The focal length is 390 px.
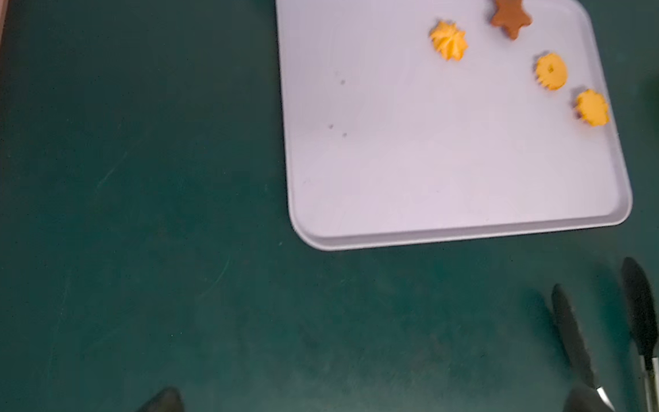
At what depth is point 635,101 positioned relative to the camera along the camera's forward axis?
442 millimetres

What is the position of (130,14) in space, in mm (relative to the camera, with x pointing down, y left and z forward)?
(-154, 168, 350)

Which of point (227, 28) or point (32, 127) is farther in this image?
point (227, 28)

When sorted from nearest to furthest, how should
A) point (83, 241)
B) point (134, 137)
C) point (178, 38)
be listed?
point (83, 241) < point (134, 137) < point (178, 38)

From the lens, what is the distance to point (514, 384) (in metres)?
0.341

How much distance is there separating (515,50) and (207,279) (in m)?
0.393

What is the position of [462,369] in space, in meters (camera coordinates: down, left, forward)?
(0.136, -0.120, 0.336)

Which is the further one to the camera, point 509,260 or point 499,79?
point 499,79

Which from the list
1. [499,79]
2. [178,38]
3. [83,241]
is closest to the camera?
[83,241]

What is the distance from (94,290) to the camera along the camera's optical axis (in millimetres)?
302

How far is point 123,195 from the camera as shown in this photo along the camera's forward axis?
319 mm

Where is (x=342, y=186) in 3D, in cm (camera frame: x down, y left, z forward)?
(-1.7, -1.3, 34.9)

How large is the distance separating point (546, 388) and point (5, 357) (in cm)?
42.6

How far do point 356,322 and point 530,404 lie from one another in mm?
180

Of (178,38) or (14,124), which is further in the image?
(178,38)

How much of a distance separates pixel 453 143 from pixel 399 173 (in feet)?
0.226

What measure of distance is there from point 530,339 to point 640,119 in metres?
0.307

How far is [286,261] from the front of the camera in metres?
0.329

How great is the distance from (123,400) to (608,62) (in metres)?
0.598

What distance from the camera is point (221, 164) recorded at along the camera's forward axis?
337mm

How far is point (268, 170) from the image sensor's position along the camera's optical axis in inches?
13.49

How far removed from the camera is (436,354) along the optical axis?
13.15 inches

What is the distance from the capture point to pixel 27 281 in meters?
0.297
